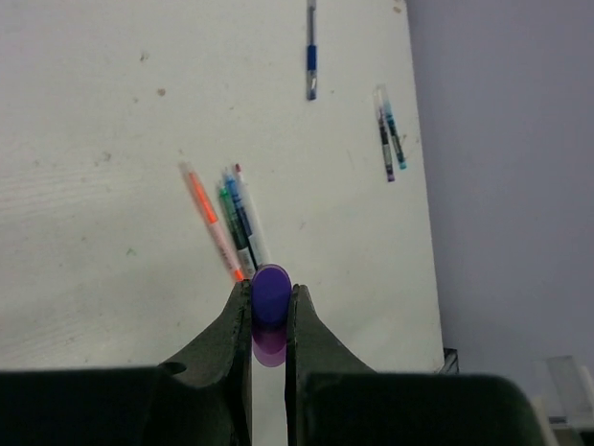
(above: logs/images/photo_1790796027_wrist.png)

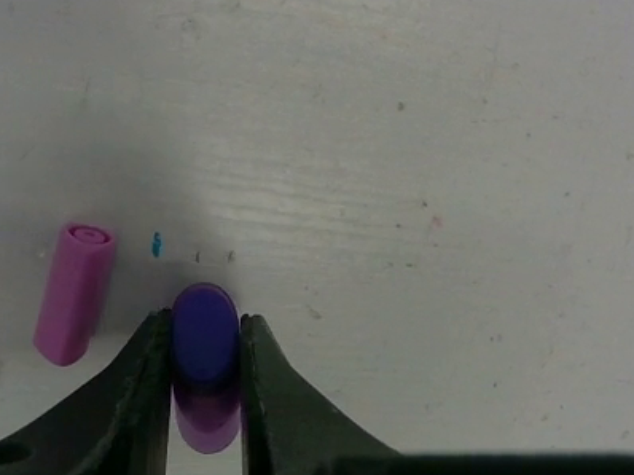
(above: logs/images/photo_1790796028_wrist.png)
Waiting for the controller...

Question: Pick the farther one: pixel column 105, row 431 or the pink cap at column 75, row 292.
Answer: the pink cap at column 75, row 292

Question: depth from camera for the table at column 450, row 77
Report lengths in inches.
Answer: 6 inches

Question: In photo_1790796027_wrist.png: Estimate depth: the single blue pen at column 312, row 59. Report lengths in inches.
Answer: 17 inches

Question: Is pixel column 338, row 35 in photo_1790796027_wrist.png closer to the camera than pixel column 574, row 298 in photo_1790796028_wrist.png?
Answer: no

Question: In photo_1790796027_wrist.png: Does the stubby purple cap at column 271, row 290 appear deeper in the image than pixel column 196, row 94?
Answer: no

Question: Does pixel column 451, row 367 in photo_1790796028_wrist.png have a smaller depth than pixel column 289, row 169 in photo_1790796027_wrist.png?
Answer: yes

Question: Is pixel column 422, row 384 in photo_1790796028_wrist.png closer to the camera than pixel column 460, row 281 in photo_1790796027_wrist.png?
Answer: yes

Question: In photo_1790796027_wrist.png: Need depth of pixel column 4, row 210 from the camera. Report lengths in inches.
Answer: 8 inches

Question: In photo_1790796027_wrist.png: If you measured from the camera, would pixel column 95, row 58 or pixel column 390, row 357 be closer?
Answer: pixel column 95, row 58

